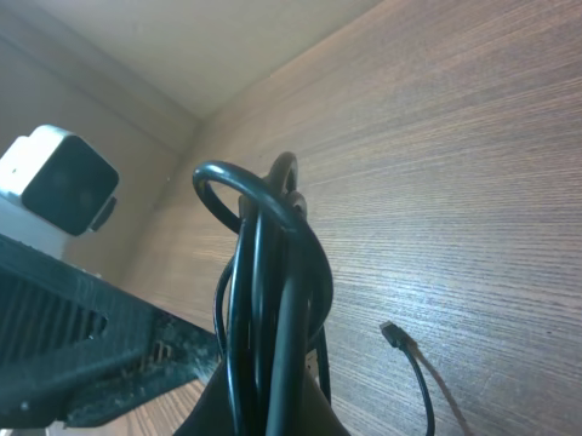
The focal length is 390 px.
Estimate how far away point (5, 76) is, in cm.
83.8
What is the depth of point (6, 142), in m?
0.833
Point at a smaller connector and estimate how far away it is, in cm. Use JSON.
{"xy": [400, 340], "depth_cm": 24.9}
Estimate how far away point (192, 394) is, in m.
0.418
